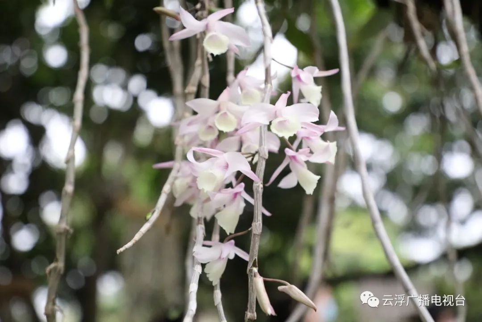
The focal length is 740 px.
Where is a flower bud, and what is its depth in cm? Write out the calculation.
Position in the image: (262, 295)
Edge pixels: (254, 271), (269, 315)
Apparent size = √((269 - 254)² + (315 - 271)²) = 46 px
Actual size ≈ 2.6 cm
Depth = focal length × actual size / apparent size = 740 × 2.6 / 46 = 41.8 cm
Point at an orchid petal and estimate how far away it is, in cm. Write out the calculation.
Position in the image: (302, 112)
Edge pixels: (282, 110), (319, 113)
Apparent size = √((319 - 282)² + (113 - 110)²) = 37 px
Actual size ≈ 2.4 cm
Depth = focal length × actual size / apparent size = 740 × 2.4 / 37 = 48.0 cm
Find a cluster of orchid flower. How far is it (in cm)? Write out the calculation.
Position in the image: (238, 145)
Edge pixels: (231, 10), (263, 309)
Apparent size = √((263 - 231)² + (309 - 10)²) = 301 px
Actual size ≈ 20.3 cm
Depth = focal length × actual size / apparent size = 740 × 20.3 / 301 = 49.9 cm
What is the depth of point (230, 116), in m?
0.498
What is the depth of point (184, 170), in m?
0.526
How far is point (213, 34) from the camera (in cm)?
50.9
